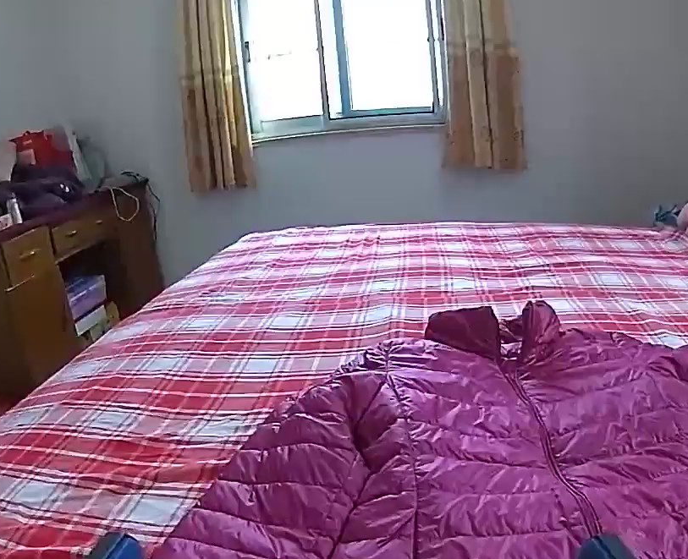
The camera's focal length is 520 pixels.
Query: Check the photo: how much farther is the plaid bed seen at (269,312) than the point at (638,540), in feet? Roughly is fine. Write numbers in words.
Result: Two feet
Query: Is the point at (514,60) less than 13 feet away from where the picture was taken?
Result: Yes
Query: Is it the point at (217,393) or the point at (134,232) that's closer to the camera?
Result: The point at (217,393)
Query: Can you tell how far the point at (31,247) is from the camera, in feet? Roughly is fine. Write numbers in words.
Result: Six feet
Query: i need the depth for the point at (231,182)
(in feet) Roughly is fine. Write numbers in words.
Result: Eight feet
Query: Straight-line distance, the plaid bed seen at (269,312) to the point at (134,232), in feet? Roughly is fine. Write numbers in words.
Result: Six feet
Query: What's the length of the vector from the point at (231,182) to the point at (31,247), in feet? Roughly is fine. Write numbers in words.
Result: Three feet
